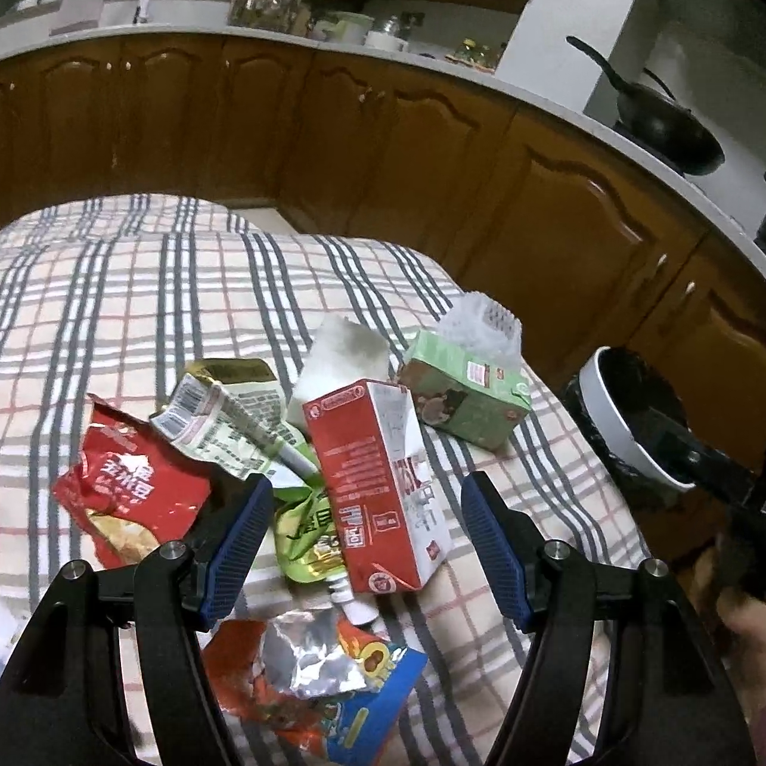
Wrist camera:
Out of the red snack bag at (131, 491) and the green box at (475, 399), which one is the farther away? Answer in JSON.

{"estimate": "green box"}

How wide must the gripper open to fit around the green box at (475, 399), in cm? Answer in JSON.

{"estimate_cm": 5.3}

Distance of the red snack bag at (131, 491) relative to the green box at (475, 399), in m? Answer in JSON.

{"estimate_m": 0.195}

